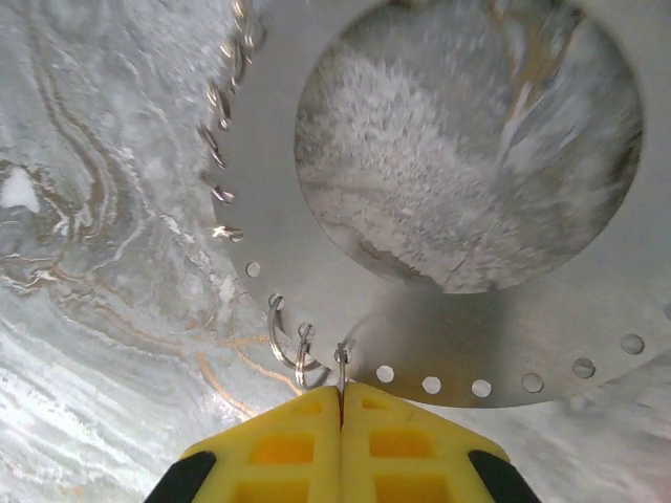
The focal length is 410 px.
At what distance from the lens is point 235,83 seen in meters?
0.138

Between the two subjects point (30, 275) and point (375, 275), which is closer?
point (375, 275)

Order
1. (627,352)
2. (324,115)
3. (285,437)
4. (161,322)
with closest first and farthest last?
(285,437) → (627,352) → (324,115) → (161,322)

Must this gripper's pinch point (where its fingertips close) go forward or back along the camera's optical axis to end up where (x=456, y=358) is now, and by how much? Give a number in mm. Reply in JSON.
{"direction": "forward", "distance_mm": 23}

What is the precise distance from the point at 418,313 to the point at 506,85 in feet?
0.229

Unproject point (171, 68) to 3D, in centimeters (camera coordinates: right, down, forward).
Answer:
(-5.9, -6.6, 14.6)

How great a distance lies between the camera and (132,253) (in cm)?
15.5

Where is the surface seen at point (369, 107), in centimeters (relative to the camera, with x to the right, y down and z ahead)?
(1.0, -4.5, 12.7)

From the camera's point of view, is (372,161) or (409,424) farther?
(372,161)

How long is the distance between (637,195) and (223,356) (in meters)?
0.136

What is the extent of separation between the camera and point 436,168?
0.400ft

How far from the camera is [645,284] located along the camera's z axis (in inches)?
4.07

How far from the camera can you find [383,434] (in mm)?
72

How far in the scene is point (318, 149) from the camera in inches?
5.19

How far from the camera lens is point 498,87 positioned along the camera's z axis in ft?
0.381

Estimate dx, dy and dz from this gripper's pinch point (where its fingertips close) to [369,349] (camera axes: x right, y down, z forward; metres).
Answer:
(0.009, -0.006, 0.030)

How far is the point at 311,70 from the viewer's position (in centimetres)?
13.0

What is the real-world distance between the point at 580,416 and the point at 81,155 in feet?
0.636

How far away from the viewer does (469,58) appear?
0.118 meters

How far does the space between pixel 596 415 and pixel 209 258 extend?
0.425ft

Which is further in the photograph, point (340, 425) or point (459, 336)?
point (459, 336)

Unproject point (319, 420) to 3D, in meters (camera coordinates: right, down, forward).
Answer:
(-0.003, 0.031, 0.074)

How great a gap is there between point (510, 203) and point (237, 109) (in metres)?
0.092

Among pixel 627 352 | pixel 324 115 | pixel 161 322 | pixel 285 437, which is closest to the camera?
pixel 285 437

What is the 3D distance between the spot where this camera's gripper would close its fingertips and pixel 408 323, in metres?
0.036

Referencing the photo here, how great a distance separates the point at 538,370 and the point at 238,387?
9.7 cm

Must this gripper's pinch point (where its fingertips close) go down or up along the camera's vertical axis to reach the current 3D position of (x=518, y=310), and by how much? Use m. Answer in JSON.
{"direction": "up", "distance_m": 0.019}
